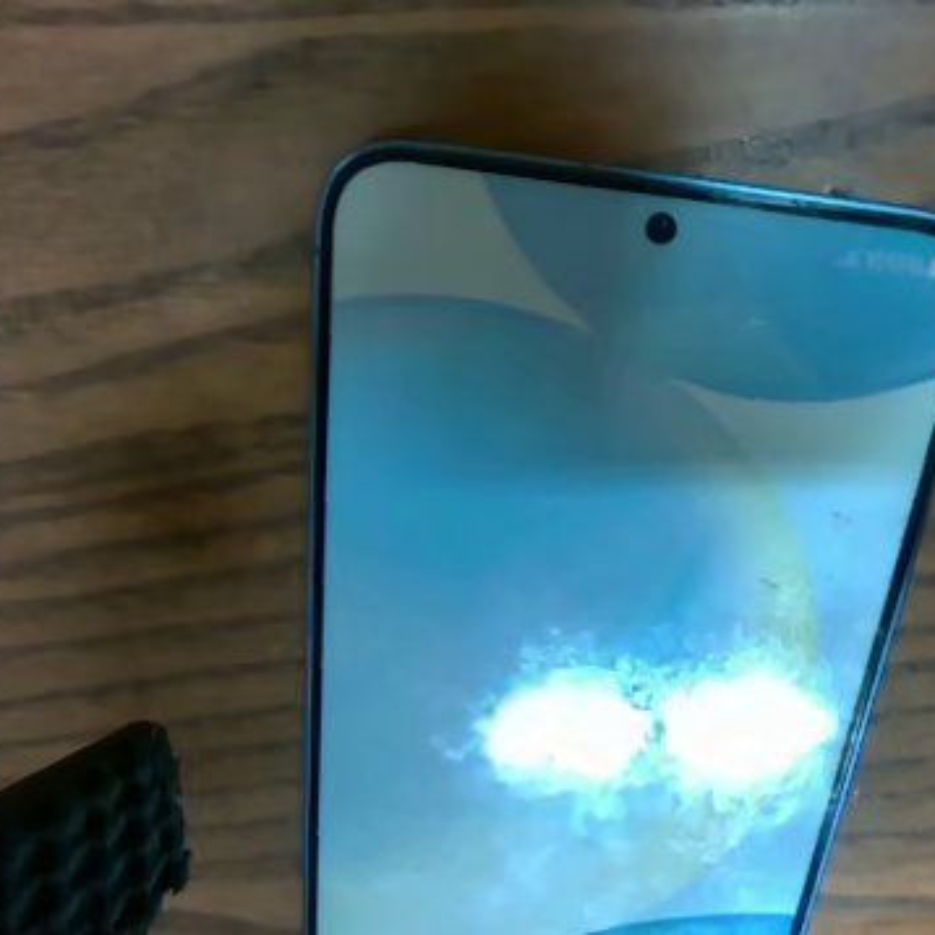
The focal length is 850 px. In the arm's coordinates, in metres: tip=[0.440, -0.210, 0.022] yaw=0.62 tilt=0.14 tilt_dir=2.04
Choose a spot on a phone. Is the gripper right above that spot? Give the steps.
Phone: at (643, 356)
Where the gripper would land: (580, 681)
Gap right in the picture ≈ 0.007 m
Gap up in the picture ≈ 0.044 m
Picture right, in the arm's axes = (cos(yaw), sin(yaw)) = (cos(0.62), sin(0.62)) = (0.814, 0.581)
Picture up, in the arm's axes = (-sin(yaw), cos(yaw)) = (-0.581, 0.814)
Move = gap right × picture right + gap up × picture up = 0.007 × (0.814, 0.581) + 0.044 × (-0.581, 0.814) = (-0.020, 0.040) m
Target = tip + move = (0.440, -0.210) + (-0.020, 0.040) = (0.420, -0.170) m
Distance to move = √((-0.020)² + 0.040²) = 0.045 m
Lined up (within 0.02 m)? 0.045 ≥ 0.02, so no
